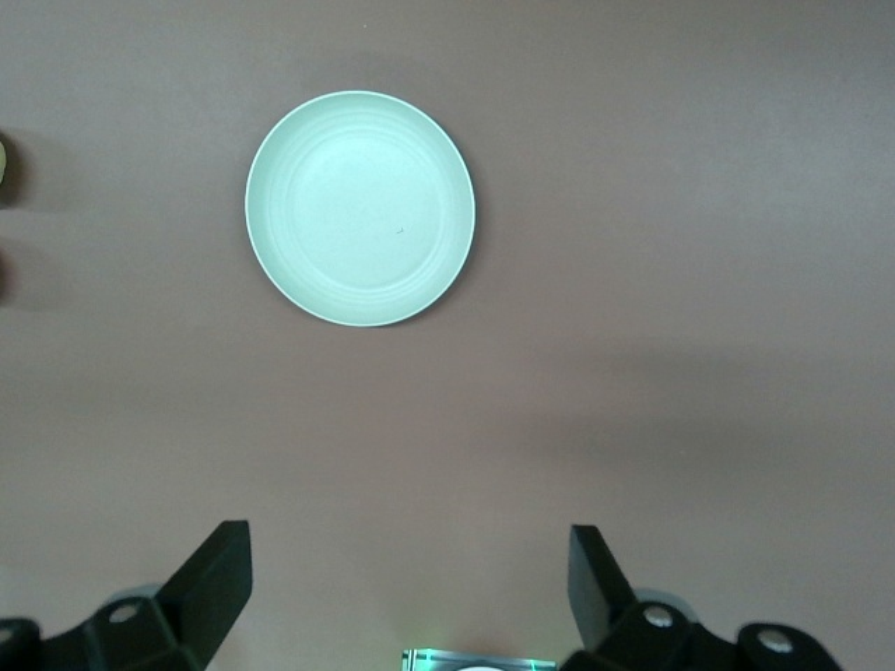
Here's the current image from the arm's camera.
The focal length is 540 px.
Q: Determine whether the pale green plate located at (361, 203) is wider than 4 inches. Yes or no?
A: Yes.
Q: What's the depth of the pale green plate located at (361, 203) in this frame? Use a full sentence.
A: The distance from the camera to the pale green plate located at (361, 203) comes out to 21.6 inches.
